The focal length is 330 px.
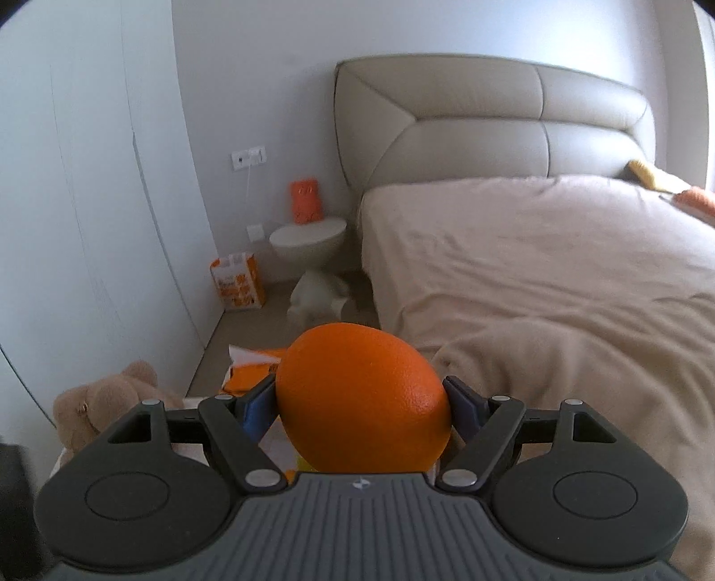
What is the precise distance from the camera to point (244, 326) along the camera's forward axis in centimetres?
152.3

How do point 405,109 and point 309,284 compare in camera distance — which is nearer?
point 405,109

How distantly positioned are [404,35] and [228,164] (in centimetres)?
101.0

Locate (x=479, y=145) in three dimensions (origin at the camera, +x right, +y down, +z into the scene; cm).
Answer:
(49.4, -65.5, 123.4)

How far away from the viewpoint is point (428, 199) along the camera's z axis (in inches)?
41.23

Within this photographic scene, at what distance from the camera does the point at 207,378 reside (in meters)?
1.250

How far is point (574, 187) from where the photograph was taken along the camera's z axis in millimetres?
1121

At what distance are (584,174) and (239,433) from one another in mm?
1792

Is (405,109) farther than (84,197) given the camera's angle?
Yes

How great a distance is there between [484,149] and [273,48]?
1027mm

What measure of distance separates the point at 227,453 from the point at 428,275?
0.580m

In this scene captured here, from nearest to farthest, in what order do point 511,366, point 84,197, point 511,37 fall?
point 511,366, point 84,197, point 511,37

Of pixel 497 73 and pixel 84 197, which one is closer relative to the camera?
pixel 84 197

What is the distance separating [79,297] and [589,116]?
84.44 inches

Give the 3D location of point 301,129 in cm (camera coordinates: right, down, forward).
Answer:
(-26.8, -77.0, 133.5)

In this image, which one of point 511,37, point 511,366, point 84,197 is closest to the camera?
point 511,366

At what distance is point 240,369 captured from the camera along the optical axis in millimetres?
373

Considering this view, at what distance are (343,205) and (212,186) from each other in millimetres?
658

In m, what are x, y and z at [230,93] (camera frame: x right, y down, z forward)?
(-0.596, -0.946, 1.217)

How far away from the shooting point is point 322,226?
143.3 cm

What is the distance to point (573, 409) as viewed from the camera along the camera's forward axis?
76mm

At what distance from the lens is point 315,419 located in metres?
0.102

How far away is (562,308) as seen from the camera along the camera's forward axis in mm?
460
